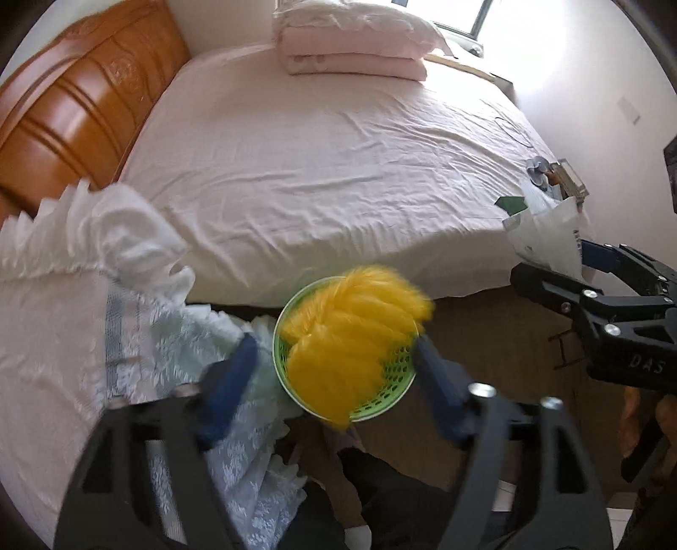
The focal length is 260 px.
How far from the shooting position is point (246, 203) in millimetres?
565

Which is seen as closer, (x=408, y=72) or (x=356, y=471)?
(x=356, y=471)

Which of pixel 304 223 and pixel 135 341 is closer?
pixel 135 341

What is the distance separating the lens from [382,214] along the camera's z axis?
581 mm

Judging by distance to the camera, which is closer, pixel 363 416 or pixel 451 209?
pixel 363 416

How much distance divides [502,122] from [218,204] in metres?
1.288

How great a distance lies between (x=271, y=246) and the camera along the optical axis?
531 mm

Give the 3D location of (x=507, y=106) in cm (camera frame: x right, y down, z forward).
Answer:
(100.4, -98.3, 101.5)

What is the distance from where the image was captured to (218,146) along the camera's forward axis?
0.638 metres

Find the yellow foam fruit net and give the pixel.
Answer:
[353,339]

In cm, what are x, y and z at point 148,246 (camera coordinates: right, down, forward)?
(-17.9, -2.8, 20.5)

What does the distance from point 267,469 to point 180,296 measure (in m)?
0.497

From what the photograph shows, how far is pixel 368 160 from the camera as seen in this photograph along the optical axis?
0.657 m

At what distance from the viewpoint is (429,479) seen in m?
0.797

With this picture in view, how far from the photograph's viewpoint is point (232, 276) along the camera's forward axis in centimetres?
51.8

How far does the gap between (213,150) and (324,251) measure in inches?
18.02

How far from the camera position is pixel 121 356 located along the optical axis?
16.2 centimetres

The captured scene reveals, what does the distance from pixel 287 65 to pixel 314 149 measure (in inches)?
21.84
